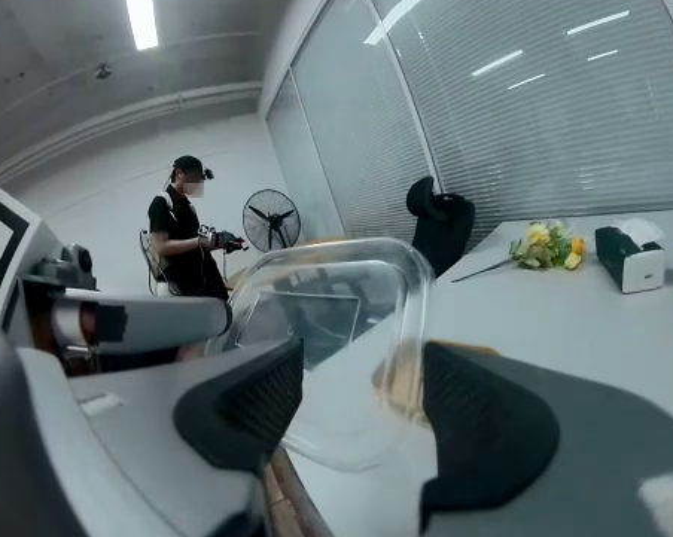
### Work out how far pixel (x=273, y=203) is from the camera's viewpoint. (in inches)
94.7in

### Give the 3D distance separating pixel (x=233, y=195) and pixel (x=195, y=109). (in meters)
1.233m

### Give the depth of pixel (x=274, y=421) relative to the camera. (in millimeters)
80mm

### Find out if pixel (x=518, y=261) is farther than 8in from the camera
yes

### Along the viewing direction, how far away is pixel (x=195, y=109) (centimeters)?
214.9cm

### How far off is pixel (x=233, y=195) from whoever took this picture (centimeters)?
246.8cm

